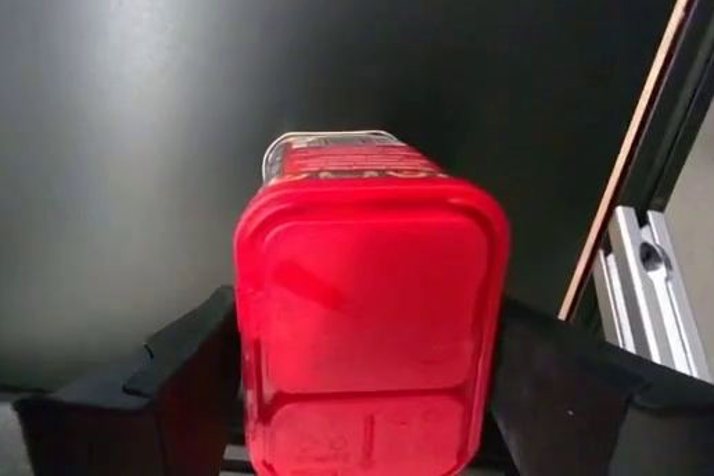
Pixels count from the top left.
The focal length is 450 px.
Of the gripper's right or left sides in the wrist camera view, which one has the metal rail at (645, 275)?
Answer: right
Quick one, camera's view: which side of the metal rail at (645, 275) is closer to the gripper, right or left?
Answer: left
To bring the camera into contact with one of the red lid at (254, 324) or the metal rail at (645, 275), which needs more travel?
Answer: the metal rail
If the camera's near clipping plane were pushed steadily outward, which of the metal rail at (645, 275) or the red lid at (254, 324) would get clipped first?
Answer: the red lid
